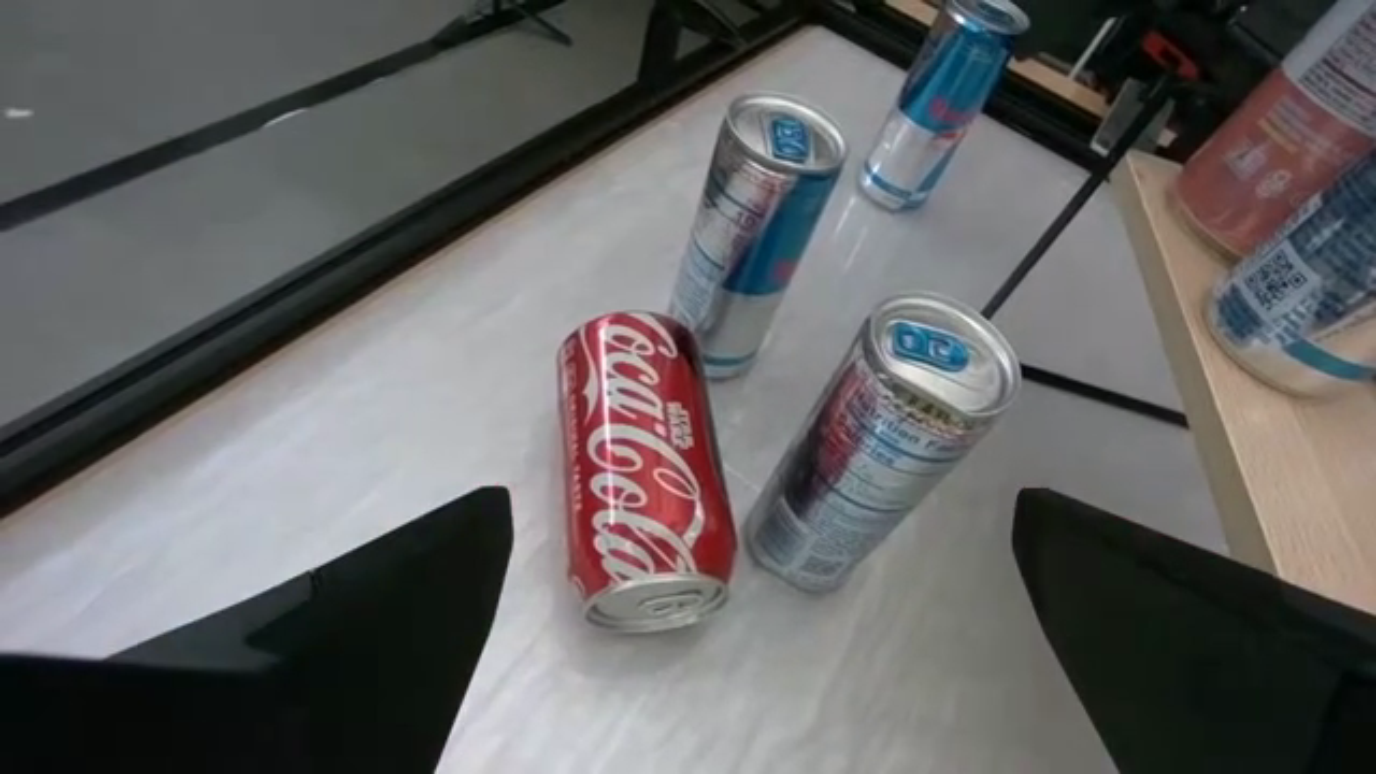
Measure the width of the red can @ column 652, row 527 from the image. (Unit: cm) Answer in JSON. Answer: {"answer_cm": 5.7}
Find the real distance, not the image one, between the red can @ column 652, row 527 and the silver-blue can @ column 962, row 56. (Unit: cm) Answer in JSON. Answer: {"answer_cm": 35.2}
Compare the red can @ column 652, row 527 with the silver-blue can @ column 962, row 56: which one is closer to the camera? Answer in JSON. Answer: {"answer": "red can"}
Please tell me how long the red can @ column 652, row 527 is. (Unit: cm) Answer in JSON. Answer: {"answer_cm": 12.7}
